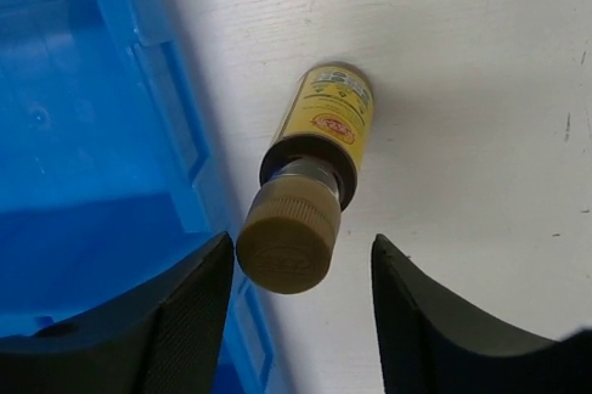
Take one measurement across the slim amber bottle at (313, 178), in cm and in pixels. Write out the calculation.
Real size ≈ 3.7 cm
Edge pixels: (262, 161), (354, 192)
Size in the image = sqrt((354 - 262)^2 + (192 - 161)^2) = 97 px
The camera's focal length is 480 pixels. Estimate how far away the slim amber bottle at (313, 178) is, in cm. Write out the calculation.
Depth = focal length * real size / size in the image = 480 * 3.7 / 97 = 18.3 cm
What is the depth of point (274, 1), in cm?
24.9
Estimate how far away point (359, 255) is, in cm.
31.7
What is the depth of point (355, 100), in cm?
22.4
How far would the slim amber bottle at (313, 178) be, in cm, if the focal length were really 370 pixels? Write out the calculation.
Depth = focal length * real size / size in the image = 370 * 3.7 / 97 = 14.1 cm
